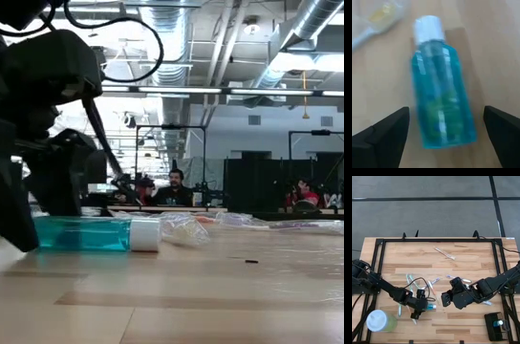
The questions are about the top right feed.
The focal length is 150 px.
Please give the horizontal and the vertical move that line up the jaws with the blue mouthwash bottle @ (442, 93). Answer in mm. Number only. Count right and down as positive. (-5, -19)
